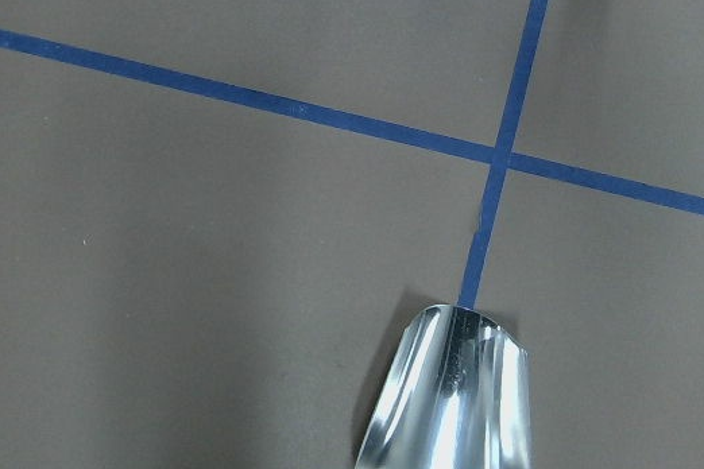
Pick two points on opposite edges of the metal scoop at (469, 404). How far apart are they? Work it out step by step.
Physical span ≈ 8.4 cm
Edge pixels: (376, 404), (528, 404)
Span in pixels = 528 - 376 = 152 px
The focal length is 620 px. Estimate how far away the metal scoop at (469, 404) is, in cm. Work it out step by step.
Distance from the camera = focal length * physical span / span in pixels = 620 * 8.4 / 152 = 34.3 cm
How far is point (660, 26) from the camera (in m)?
0.364
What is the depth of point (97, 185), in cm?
35.2
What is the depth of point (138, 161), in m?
0.353
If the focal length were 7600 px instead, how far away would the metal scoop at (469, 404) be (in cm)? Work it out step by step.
Distance from the camera = focal length * physical span / span in pixels = 7600 * 8.4 / 152 = 420.0 cm
